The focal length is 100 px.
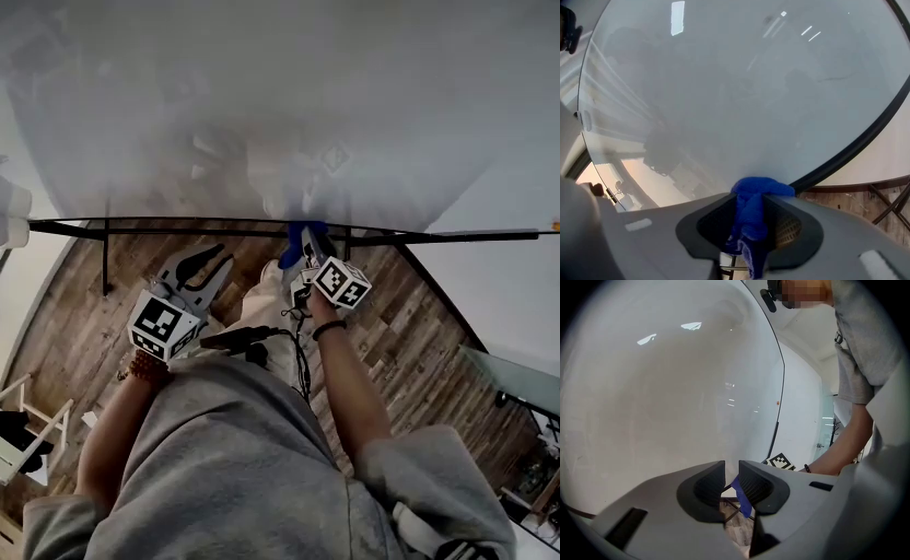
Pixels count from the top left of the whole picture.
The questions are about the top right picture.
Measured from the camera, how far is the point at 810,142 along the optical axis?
8.0cm

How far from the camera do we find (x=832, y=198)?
56.5 centimetres

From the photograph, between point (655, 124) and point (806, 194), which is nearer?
point (655, 124)

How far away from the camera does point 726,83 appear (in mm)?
82

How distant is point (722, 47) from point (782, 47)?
2.06 inches

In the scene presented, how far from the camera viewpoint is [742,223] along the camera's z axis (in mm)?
84

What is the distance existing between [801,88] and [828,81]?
0.099ft

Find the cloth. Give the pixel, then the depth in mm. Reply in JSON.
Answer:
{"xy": [752, 220], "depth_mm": 83}

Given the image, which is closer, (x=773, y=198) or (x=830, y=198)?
(x=773, y=198)

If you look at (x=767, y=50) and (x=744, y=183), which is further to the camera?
(x=744, y=183)

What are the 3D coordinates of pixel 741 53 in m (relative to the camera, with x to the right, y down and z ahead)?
(0.003, -0.074, 0.072)

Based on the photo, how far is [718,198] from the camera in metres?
0.085

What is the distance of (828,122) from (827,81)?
0.128 feet

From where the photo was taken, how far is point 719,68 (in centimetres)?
7.9

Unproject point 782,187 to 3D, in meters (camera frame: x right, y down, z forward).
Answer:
(0.048, 0.050, 0.093)

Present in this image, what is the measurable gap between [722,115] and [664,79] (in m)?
0.077

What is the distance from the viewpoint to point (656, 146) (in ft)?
0.397

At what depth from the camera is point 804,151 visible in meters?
0.083
